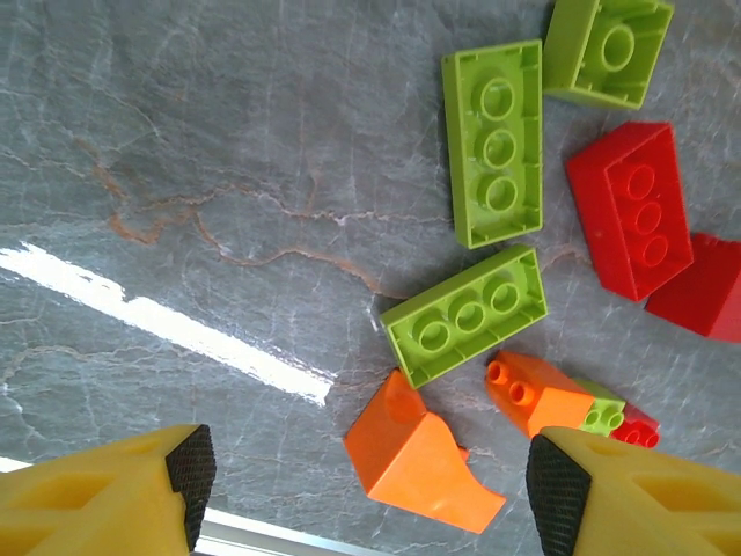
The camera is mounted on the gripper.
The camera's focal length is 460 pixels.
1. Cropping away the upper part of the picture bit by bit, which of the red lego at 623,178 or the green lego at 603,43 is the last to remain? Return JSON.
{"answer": "the red lego"}
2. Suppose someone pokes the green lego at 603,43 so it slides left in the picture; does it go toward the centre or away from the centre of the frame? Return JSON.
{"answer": "toward the centre"}
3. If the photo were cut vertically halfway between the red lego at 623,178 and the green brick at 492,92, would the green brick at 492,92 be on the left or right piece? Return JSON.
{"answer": "left"}
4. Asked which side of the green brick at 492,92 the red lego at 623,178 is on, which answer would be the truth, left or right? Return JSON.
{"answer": "right"}
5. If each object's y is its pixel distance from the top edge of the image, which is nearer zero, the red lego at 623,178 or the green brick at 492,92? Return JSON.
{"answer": "the green brick"}
